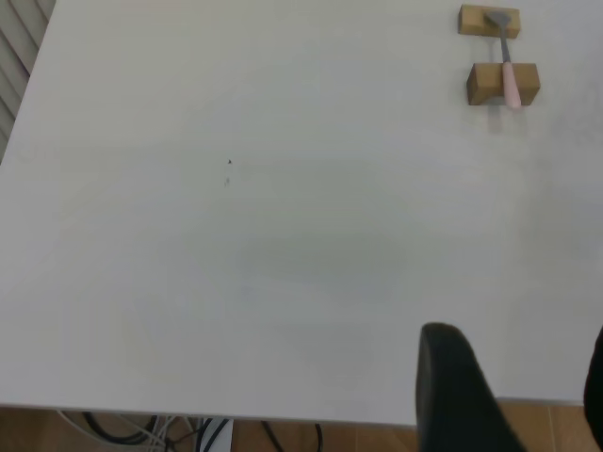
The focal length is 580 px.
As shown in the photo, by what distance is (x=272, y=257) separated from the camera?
50.5 cm

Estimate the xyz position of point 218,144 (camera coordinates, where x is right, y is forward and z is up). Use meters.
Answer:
(-0.087, 0.557, 0.085)

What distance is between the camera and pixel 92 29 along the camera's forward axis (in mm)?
622

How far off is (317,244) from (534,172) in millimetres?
216

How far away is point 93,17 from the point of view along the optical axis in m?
0.63

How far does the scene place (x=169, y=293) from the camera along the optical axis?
491 mm

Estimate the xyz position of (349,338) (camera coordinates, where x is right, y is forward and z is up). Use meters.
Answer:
(0.034, 0.473, -0.087)

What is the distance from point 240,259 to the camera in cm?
50.4

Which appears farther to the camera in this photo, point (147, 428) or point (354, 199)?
point (147, 428)

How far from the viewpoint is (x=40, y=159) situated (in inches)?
21.66

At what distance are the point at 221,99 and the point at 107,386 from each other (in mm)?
292

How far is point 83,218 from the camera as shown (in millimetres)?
522

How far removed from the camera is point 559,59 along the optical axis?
0.60 meters

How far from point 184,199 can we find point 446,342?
44.6 cm

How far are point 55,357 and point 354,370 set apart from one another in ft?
0.79

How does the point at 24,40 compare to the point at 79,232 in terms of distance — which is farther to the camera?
the point at 24,40

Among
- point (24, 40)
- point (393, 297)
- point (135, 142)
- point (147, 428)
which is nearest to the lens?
point (393, 297)

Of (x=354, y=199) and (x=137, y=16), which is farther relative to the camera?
(x=137, y=16)

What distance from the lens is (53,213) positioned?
52.5 cm

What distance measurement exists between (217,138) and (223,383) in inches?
9.27

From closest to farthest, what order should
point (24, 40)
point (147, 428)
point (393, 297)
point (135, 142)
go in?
point (393, 297)
point (135, 142)
point (24, 40)
point (147, 428)

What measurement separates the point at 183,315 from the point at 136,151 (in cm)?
17.5

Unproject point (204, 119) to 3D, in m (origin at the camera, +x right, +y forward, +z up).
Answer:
(-0.102, 0.570, 0.112)
